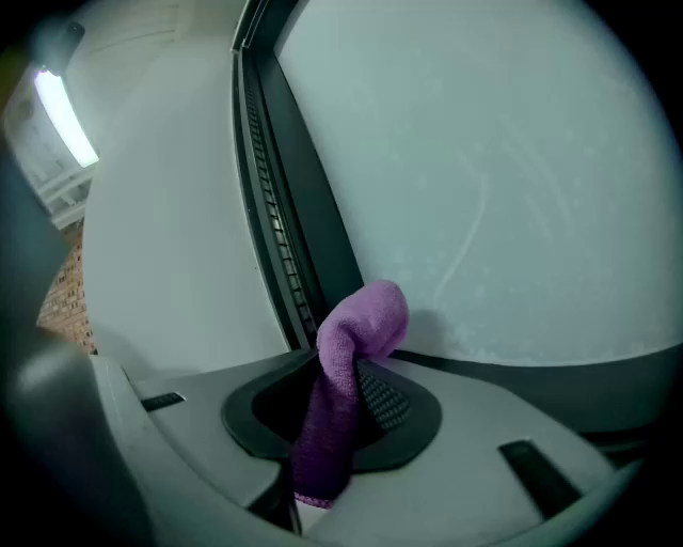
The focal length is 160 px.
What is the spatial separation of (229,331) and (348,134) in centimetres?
28.7

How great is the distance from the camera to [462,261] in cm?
9.4

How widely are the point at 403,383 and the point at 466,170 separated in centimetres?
12.5

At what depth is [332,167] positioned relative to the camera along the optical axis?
16.5cm

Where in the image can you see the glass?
[502, 160]

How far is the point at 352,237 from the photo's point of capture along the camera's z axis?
175 mm

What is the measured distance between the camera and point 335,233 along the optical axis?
0.178m

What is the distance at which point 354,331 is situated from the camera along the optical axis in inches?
4.04

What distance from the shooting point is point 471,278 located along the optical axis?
3.63 inches

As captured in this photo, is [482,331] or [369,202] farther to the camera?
[369,202]

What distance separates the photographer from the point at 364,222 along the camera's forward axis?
15.6 cm

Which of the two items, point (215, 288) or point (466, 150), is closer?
point (466, 150)

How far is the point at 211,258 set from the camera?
0.653 feet

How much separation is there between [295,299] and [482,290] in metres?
0.146

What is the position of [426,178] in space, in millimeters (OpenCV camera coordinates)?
(59, -66, 97)

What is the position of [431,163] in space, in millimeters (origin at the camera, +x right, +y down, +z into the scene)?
(61, -74, 90)

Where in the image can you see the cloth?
[367, 315]

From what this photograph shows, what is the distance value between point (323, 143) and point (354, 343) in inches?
8.37

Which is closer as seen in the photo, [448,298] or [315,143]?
[448,298]
